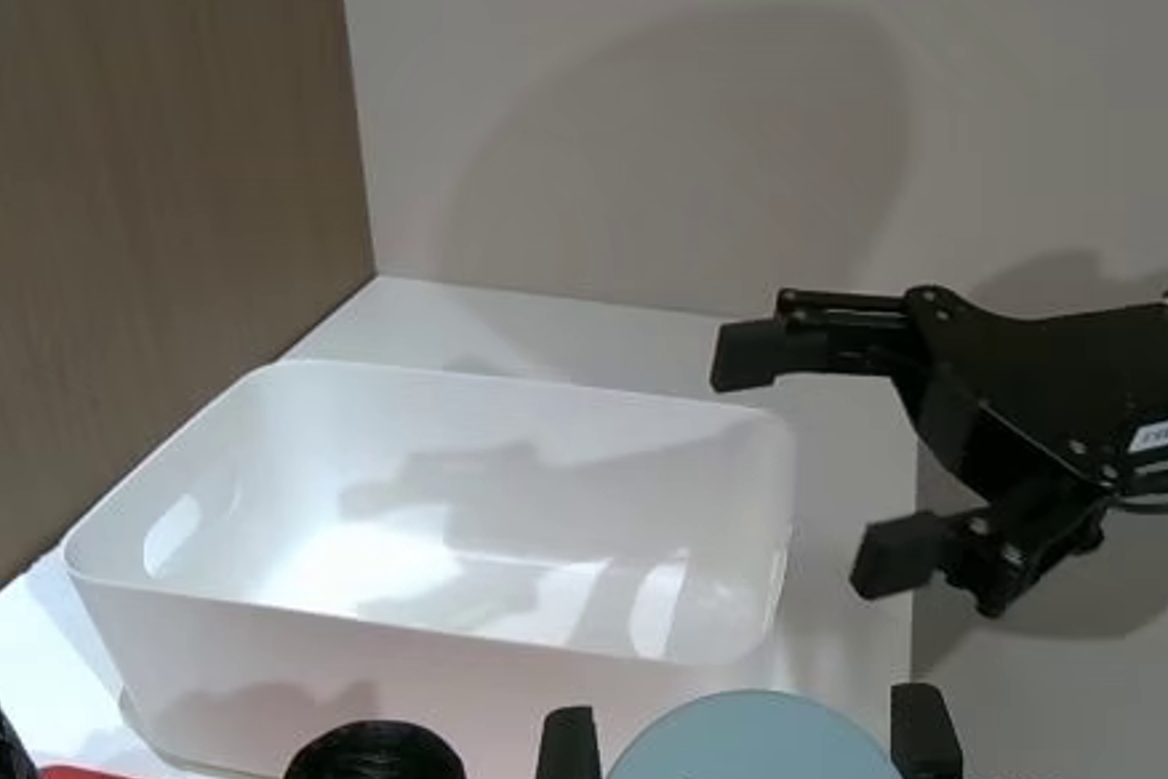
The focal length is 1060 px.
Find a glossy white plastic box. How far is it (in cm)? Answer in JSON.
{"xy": [452, 553], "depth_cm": 61.0}
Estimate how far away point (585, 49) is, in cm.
81.6
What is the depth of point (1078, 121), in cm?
77.5
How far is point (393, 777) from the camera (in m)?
0.280
